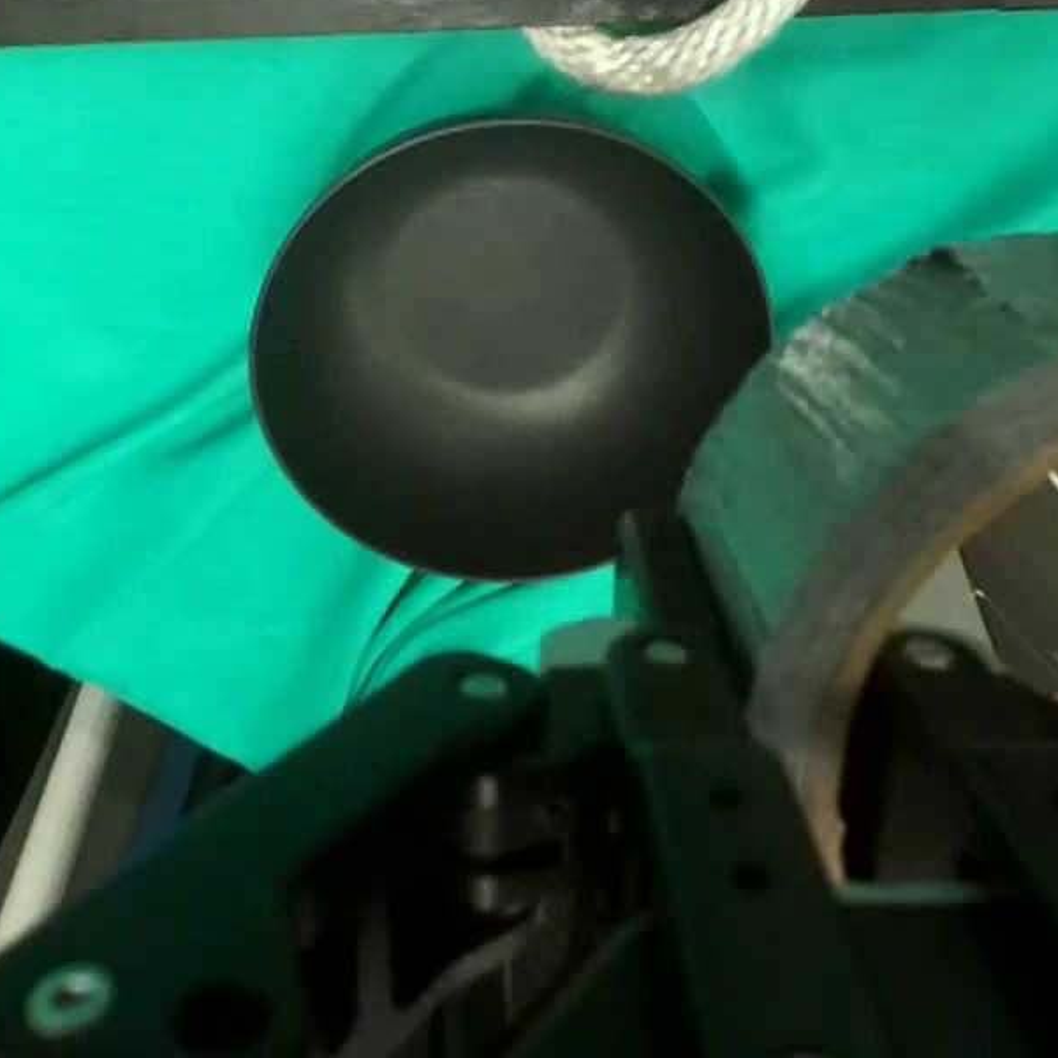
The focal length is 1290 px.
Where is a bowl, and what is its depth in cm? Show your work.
Location: (511, 337)
Endpoints: (360, 541), (630, 142)
Size in the image = √((630 − 360)² + (541 − 142)²) = 482 px
Actual size ≈ 16.6 cm
Distance from the camera = focal length × actual size ÷ size in the image = 1290 × 16.6 ÷ 482 = 44.4 cm
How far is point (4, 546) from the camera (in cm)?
53.7
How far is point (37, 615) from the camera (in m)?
0.561
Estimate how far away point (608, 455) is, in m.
0.482
